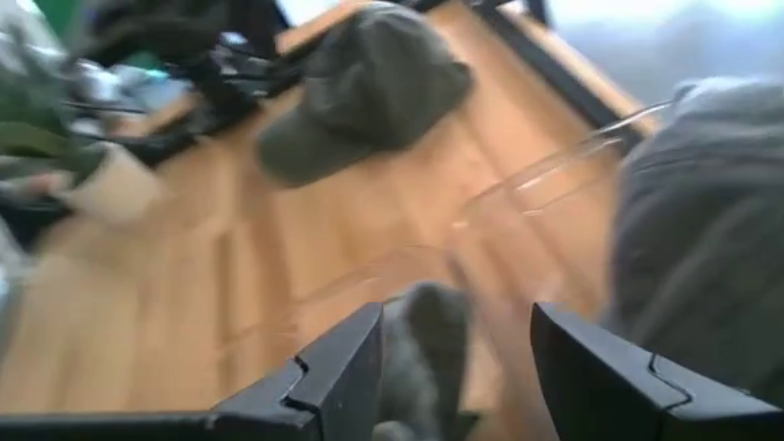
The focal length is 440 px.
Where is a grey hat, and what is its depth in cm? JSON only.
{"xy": [386, 81], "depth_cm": 44.5}
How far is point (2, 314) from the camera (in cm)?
59.6
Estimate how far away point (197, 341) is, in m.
0.434
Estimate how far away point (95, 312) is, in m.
0.524
